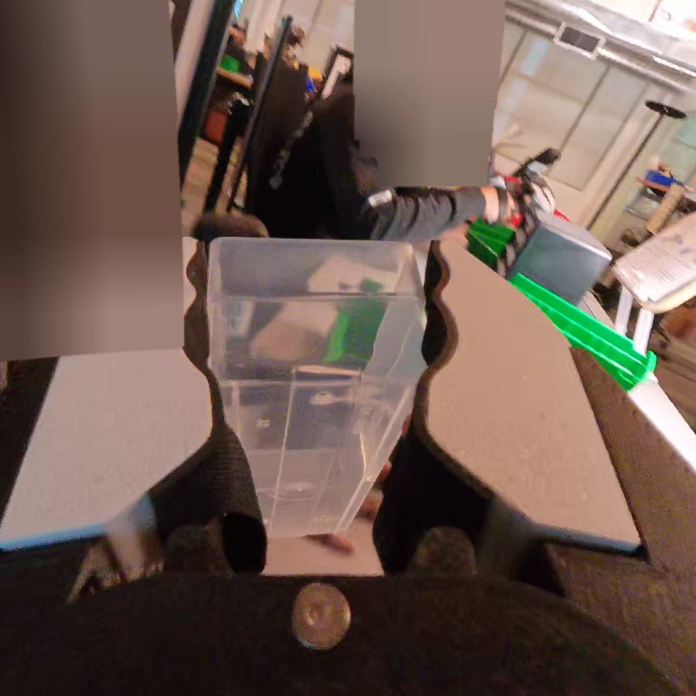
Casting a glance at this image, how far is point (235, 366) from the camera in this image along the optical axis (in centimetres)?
13.0

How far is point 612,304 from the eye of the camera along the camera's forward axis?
173.92 inches

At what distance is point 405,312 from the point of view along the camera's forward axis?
13.2 cm

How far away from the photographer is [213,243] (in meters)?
0.127

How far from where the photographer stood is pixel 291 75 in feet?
3.565

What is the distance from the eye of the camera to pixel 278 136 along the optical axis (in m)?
1.078

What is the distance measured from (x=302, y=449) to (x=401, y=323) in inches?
2.24

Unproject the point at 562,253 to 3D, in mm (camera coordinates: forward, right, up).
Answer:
(1050, 449, 214)

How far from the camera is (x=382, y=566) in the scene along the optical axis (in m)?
0.458

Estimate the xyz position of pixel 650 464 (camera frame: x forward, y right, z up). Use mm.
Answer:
(76, 42, -15)

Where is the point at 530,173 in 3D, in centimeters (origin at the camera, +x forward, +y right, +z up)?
(131.5, 49.4, 49.2)

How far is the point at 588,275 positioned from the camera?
41.77 inches

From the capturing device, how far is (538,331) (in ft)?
0.319
